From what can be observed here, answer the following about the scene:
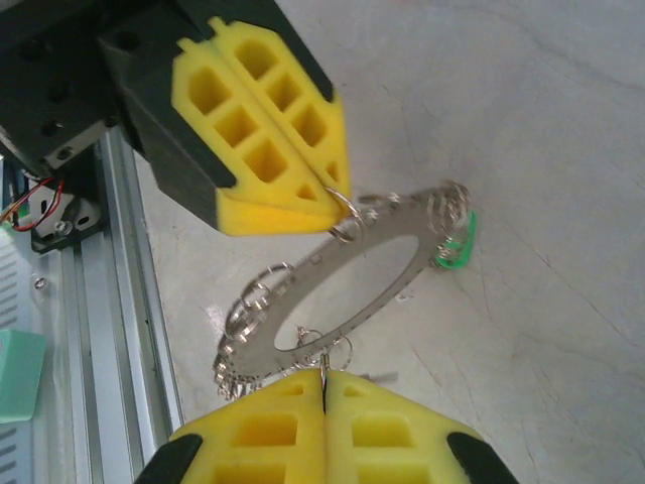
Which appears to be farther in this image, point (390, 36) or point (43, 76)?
point (390, 36)

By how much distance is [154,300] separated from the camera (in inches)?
11.80

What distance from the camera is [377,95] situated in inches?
12.95

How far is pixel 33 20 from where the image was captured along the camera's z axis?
0.09 meters

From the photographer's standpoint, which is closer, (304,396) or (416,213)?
(304,396)

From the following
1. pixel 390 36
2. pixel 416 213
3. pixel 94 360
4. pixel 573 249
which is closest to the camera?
pixel 416 213

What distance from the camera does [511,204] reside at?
10.45 inches

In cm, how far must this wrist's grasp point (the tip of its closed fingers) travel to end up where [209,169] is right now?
6.2

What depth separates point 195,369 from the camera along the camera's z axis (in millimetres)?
269

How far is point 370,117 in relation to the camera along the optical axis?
32.1 cm

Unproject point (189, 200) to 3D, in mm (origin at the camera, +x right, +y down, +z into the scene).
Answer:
(-41, -14, 126)

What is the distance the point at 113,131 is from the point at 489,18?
1.175 ft

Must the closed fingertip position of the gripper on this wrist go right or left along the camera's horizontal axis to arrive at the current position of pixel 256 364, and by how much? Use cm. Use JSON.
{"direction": "left", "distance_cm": 2.6}

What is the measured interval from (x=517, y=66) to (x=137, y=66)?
30.8 centimetres

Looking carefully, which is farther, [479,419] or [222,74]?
[479,419]

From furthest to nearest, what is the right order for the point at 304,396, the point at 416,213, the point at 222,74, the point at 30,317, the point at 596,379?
the point at 30,317
the point at 596,379
the point at 416,213
the point at 222,74
the point at 304,396

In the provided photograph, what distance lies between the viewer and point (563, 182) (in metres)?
0.26

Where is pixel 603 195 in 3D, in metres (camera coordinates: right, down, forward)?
(0.185, -0.031, 0.254)

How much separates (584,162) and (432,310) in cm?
14.5

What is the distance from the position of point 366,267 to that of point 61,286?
0.815 feet

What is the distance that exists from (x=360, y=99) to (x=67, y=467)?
345mm

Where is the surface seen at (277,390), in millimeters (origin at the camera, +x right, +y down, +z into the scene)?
(-8, 29, 79)

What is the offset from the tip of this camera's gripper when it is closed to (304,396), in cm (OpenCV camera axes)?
(-0.4, -0.5, -1.6)

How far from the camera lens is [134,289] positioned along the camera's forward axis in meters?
0.31

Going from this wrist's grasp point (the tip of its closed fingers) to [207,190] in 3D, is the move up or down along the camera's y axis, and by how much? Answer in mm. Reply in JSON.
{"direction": "up", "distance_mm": 50}

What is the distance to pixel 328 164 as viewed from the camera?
0.392 feet

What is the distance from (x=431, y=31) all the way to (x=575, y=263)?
0.23 m
